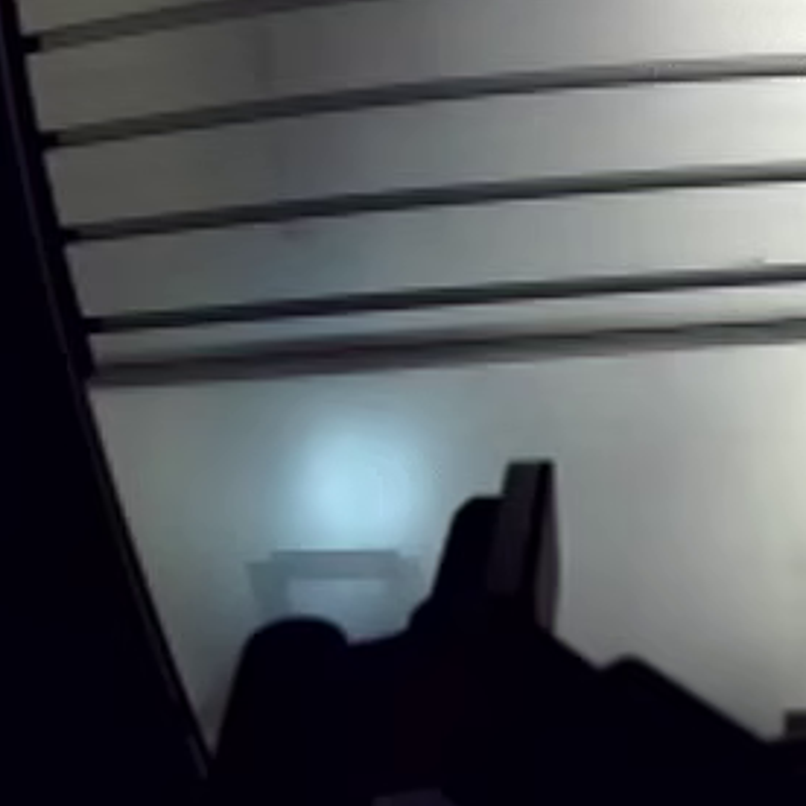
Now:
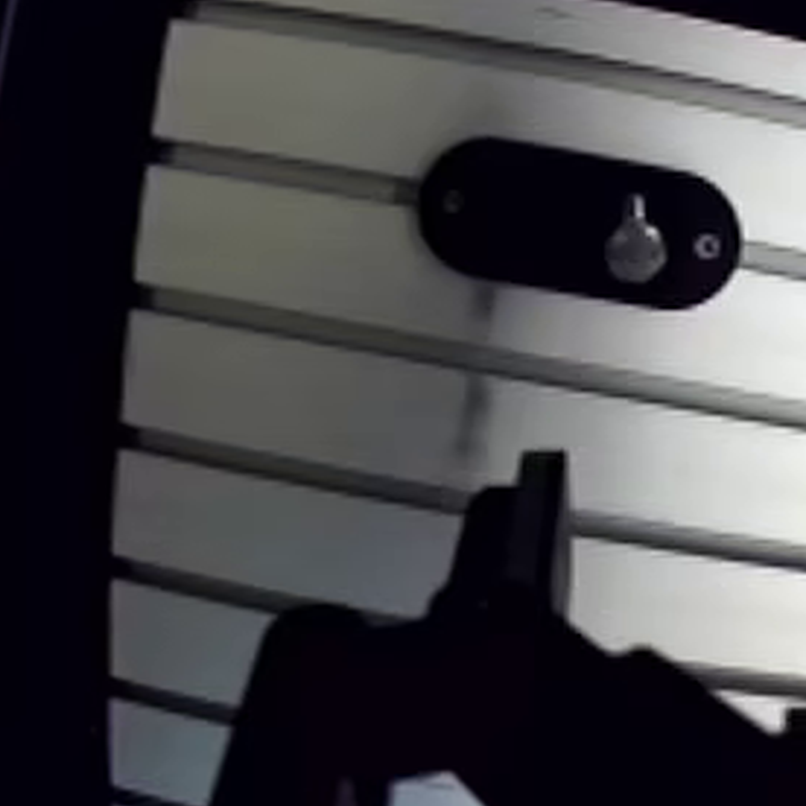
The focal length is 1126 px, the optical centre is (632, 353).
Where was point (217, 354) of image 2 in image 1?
out of view
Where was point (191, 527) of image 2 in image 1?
[84, 90]
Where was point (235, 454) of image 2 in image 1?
[102, 28]
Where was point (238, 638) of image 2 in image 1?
[135, 161]
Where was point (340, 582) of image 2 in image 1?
[190, 92]
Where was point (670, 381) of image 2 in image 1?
out of view
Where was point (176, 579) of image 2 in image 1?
[87, 135]
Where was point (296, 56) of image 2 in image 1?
out of view
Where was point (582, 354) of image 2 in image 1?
out of view
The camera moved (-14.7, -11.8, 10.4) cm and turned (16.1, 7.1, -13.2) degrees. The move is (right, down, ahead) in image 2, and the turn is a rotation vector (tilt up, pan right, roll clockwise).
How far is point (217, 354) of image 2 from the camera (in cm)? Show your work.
In image 1: out of view, so can't triangulate
Estimated depth ≈ 36.4 cm
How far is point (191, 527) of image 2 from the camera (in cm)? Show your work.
In image 1: (84, 90)
Lens distortion: too large to triangulate
Estimated depth ≈ 37.2 cm
